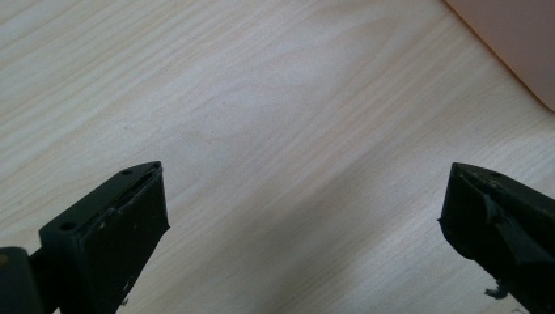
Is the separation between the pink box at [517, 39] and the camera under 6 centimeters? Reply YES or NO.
NO
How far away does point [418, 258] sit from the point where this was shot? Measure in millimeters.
Point [418, 258] lies at roughly 131 millimeters from the camera.
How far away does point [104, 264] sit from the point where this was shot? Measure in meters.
From where the picture was taken, point [104, 264] is about 0.062 meters away.
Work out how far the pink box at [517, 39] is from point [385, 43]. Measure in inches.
From the pink box at [517, 39] to point [385, 43] it is 2.1 inches.
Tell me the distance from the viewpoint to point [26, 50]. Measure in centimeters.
In this image, the depth of point [26, 50] is roughly 15.4 centimeters.
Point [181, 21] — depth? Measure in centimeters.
Seen from the camera, point [181, 21] lies at a depth of 15.2 centimeters.
